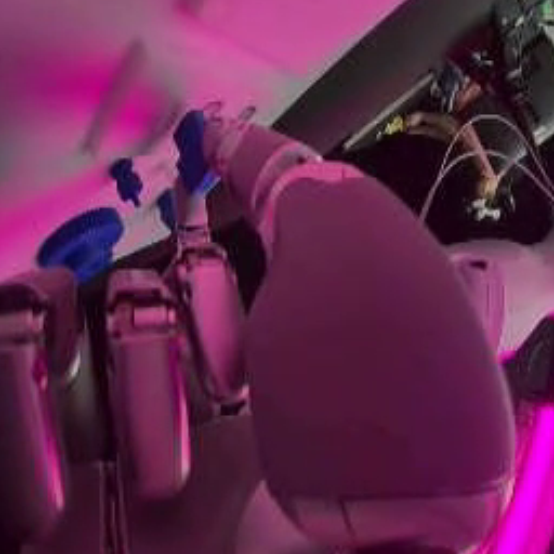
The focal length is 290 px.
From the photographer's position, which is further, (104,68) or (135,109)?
(135,109)

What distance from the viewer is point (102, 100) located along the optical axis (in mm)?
86

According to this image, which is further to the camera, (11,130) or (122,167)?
(122,167)

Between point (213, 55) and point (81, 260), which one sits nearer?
point (213, 55)

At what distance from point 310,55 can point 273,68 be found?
2.8 centimetres

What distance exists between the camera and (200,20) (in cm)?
8.1

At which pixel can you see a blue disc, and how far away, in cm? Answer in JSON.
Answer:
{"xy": [83, 245], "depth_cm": 15.8}

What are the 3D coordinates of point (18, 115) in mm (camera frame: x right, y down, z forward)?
(-78, -37, 61)

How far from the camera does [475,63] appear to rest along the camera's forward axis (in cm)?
42.6

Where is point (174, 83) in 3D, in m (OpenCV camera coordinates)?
(-0.041, -0.062, 0.102)

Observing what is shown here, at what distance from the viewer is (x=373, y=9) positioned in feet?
0.468

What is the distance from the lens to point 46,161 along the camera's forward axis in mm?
87

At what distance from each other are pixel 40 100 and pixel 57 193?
5.8cm

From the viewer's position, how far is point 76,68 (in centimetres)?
6.5

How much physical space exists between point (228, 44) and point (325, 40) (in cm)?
7.5

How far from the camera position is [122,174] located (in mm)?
135

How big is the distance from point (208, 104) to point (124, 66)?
61mm

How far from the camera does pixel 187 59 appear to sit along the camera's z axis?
9.5 cm
